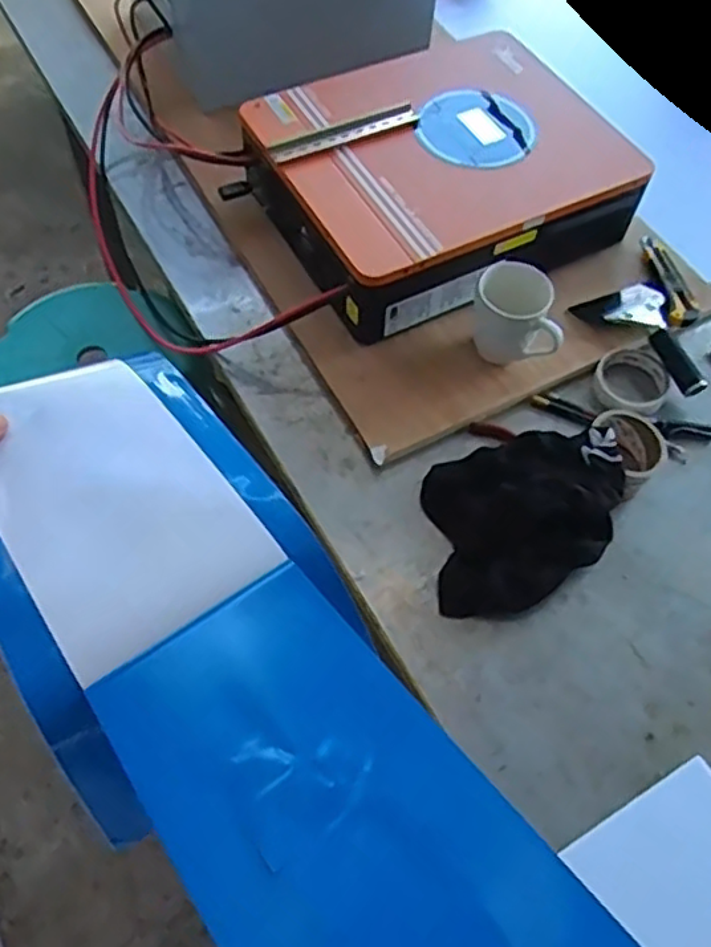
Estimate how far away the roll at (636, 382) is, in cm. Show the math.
Edge pixels: (592, 382), (670, 382)
Real span: about 9.5 cm
Span in the image = 670 - 592 = 78 px
Focal length: about 760 px
Distance from the camera = focal length * real span / span in the image = 760 * 9.5 / 78 = 92.6 cm
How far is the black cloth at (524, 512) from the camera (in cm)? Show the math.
Edge pixels: (420, 495), (624, 495)
Real span: about 21.2 cm
Span in the image = 624 - 420 = 204 px
Distance from the camera = focal length * real span / span in the image = 760 * 21.2 / 204 = 79.0 cm
